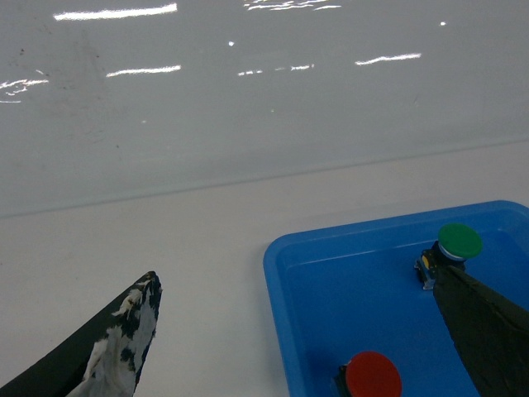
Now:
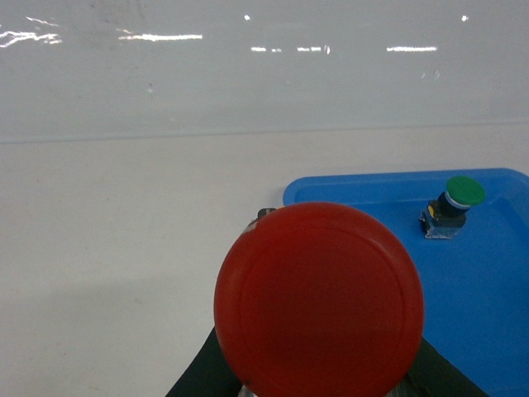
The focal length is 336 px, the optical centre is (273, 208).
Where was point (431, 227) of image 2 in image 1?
[428, 279]
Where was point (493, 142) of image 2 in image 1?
[486, 168]
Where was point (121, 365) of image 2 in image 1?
out of view
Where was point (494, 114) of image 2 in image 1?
[484, 136]
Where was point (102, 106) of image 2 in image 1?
[69, 173]
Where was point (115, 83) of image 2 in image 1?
[80, 148]
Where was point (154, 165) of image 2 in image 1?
[127, 231]
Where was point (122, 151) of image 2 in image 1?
[94, 218]
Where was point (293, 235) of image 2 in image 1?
moved
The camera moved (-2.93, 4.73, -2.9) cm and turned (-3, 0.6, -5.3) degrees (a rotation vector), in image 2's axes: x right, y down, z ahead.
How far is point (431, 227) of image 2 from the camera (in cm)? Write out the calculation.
Same point in image 1: (428, 279)
Lens distortion: small
Corrected for the turn = (428, 279) rotated by (3, -0.6, 5.3) degrees = (416, 274)
Disparity in y = 274 - 227 = 47 px
Pixels from centre = 274 - 208 = 66 px
Depth = (focal length × move down - pixels from centre × move ahead) / disparity = (336 × 4.73 - 66 × (-2.9)) / 47 = (1589.28 - (-191.4)) / 47 = 1780.68 / 47 = 37.9 cm
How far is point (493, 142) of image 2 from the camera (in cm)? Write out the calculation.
Same point in image 1: (486, 168)
Lens distortion: small
Corrected for the turn = (486, 168) rotated by (3, -0.6, 5.3) degrees = (486, 170)
Disparity in y = 170 - 142 = 28 px
Pixels from centre = 170 - 208 = -38 px
Depth = (focal length × move down - pixels from centre × move ahead) / disparity = (336 × 4.73 - (-38) × (-2.9)) / 28 = (1589.28 - 110.2) / 28 = 1479.08 / 28 = 52.8 cm
